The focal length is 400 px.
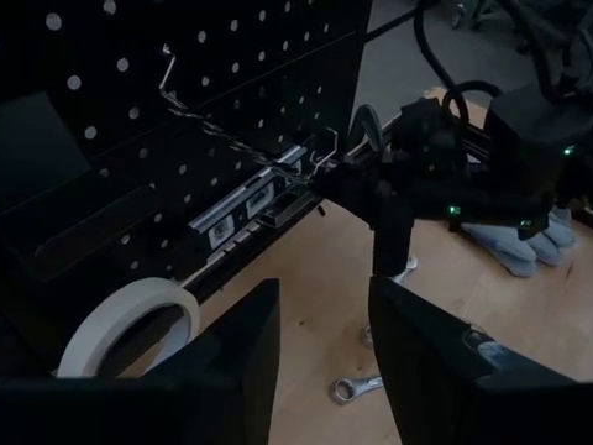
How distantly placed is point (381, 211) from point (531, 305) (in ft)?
0.941

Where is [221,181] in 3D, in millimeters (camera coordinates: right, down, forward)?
(-70, -38, 370)

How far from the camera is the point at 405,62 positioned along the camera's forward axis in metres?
2.558

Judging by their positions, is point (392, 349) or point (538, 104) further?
point (538, 104)

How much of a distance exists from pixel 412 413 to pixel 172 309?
21.4cm

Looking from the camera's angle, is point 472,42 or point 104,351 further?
point 472,42

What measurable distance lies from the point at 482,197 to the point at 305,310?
0.205m

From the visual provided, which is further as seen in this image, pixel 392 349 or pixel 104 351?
pixel 104 351

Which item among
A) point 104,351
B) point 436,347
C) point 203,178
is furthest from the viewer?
point 203,178

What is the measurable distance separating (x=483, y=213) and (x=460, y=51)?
9.381ft

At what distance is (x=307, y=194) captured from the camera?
18.04 inches

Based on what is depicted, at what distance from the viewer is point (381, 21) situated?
9.599ft

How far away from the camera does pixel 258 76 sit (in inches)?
13.47

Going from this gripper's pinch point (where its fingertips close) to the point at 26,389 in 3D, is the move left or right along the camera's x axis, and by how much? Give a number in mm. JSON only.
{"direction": "left", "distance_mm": 31}

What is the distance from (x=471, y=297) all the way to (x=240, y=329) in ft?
1.503

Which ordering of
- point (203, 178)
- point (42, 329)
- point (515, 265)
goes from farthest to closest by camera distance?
point (515, 265)
point (203, 178)
point (42, 329)

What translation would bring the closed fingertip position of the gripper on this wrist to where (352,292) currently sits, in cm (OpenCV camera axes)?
(5.6, 5.8, 34.1)

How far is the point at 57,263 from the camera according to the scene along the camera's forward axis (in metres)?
0.157

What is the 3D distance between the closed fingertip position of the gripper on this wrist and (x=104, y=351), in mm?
167

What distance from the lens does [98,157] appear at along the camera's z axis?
24.9 cm

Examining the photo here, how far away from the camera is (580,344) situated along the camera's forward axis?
17.83 inches

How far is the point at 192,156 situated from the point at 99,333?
156 millimetres

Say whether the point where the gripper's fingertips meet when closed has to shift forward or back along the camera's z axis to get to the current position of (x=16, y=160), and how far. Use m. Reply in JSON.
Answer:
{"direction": "forward", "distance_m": 0.079}

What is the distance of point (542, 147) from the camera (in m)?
0.277

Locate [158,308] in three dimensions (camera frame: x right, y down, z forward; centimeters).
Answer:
(-8.9, 5.5, 25.4)

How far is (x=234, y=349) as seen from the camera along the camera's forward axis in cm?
6.6

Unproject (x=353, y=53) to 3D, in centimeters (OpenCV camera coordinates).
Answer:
(6.5, -19.1, 45.5)
